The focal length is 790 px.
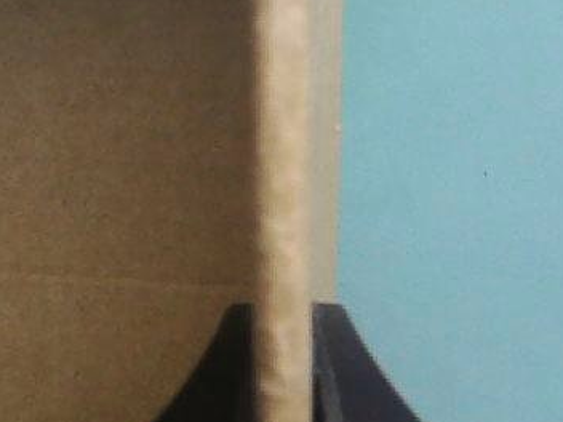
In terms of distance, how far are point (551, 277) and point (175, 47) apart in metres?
0.339

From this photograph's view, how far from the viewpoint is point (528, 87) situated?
480 millimetres

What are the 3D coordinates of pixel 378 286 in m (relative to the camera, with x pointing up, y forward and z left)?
(-0.042, 0.445, -0.054)

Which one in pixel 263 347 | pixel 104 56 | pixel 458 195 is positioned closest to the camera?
pixel 263 347

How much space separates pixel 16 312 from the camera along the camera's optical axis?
171 mm

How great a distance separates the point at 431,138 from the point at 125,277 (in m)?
0.331

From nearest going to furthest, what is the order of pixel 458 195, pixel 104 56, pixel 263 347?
pixel 263 347
pixel 104 56
pixel 458 195

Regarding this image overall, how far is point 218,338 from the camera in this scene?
0.106 m

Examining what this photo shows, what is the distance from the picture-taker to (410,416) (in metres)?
0.090

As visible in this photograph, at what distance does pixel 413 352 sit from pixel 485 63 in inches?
7.24

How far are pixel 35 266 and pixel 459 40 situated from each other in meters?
0.381

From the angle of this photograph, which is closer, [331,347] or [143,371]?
[331,347]

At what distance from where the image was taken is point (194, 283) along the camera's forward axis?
0.172m

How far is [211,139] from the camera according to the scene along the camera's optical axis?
0.164m

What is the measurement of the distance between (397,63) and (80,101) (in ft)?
1.159

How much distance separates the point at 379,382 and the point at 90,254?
89mm

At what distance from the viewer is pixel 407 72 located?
0.485m

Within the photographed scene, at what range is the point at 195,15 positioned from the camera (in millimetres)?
157

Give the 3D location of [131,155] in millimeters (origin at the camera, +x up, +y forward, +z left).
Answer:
(11, 164, 31)

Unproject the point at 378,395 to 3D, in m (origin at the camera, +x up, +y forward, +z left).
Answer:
(-0.021, 0.094, -0.011)

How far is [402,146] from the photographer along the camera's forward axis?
1.542 ft

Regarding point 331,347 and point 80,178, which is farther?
point 80,178
